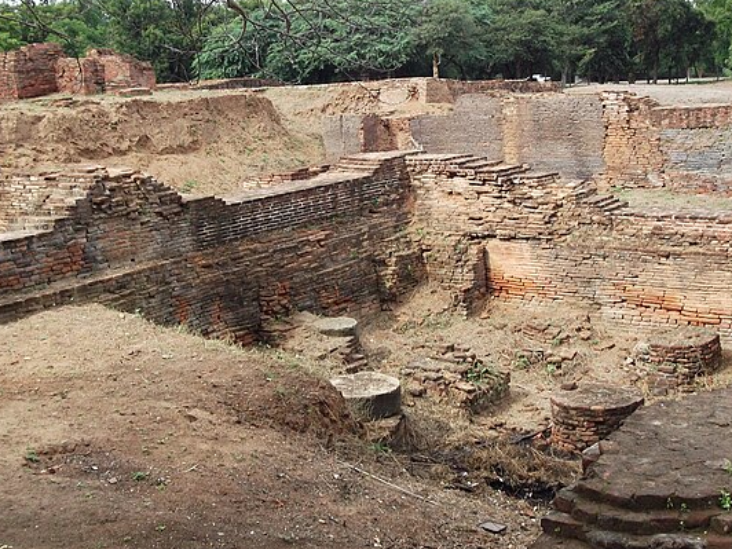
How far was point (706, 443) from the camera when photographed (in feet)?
12.7

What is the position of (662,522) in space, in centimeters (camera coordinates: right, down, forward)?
(103, 86, 324)

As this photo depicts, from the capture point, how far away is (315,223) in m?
10.0

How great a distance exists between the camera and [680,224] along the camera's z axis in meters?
9.80

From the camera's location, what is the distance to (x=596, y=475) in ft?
11.8

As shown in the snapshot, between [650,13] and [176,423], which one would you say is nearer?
[176,423]

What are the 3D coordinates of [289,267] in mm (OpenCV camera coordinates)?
(-767, -70, 9558)

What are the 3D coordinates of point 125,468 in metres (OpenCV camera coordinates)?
(-1.18, 0.96, 4.72)

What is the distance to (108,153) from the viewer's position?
14.8 m

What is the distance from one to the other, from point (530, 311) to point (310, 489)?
20.0 feet

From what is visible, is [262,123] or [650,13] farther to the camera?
[650,13]

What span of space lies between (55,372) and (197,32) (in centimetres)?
263

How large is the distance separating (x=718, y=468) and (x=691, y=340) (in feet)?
18.0

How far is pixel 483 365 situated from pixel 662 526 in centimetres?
529

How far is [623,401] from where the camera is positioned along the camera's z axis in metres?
7.17

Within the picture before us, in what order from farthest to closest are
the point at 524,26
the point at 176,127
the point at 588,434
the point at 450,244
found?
the point at 524,26 > the point at 176,127 > the point at 450,244 > the point at 588,434

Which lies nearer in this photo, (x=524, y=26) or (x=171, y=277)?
(x=171, y=277)

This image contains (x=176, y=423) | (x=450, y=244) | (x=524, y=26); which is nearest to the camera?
(x=176, y=423)

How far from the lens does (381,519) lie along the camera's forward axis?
477cm

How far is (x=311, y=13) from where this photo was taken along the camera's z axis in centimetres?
416

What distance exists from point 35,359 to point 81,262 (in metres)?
1.68

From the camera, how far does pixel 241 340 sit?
29.6 feet

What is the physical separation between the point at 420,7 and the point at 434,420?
3.96 meters
